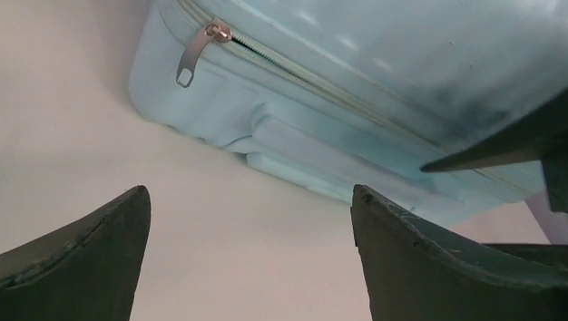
Q1. Report the point-to-point distance between point (260, 227) and point (43, 136). I need it in millimetres. Leave out the unit.
A1. 179

Q2. What distance is there between point (234, 291) and point (436, 288) (millimetres)? Leave out the unit.
A2. 225

Q3. What's the camera's distance to point (260, 227) (millimetres)? Leave out the unit.
A3. 330

Q4. Of point (387, 34) and point (234, 291), which has the smaller depth?
A4. point (387, 34)

Q5. So how far away from us is point (127, 174) in this picture (millimetres)? Leave out the unit.
A5. 276

